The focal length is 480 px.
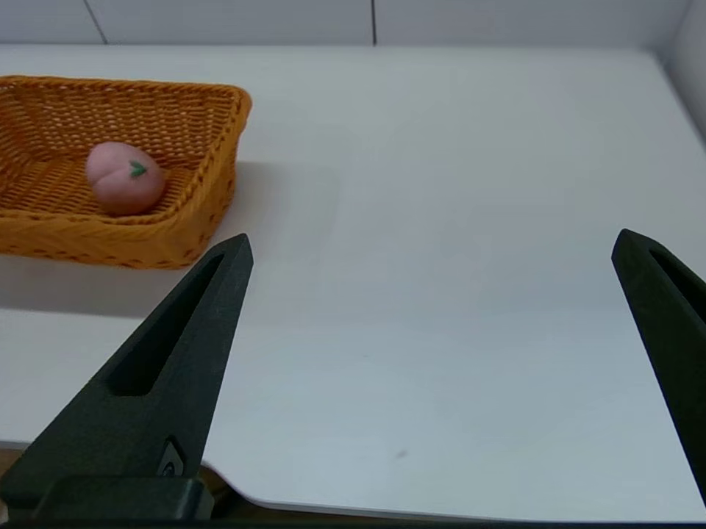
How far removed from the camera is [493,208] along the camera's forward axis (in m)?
0.421

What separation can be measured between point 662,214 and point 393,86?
13.05 inches

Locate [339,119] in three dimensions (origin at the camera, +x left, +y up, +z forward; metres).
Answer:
(0.014, 0.163, 0.535)

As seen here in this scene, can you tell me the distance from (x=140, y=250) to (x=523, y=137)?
380mm

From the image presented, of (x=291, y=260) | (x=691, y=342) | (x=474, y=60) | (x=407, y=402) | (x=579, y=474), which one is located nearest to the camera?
(x=691, y=342)

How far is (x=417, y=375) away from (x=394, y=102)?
1.141 ft

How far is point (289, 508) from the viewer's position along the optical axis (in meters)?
0.278

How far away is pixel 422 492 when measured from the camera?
27.2 cm

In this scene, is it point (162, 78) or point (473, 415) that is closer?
point (473, 415)

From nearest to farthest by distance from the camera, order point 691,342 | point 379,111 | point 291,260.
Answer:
point 691,342 → point 291,260 → point 379,111

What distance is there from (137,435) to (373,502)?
0.766ft

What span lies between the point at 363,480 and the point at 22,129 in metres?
0.478

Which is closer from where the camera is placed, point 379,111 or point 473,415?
point 473,415

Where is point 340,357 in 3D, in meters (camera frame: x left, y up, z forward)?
(0.008, -0.066, 0.336)

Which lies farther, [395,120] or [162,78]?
[162,78]

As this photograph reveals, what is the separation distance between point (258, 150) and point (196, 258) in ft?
0.507

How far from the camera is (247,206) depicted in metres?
0.453

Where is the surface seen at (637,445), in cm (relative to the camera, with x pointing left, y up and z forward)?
(-17.3, -11.0, 27.4)

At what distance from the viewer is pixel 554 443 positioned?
281 millimetres

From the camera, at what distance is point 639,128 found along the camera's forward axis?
18.84 inches

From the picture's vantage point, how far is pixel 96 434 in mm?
71

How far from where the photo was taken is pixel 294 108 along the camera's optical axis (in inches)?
21.99

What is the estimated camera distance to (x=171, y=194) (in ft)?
1.504
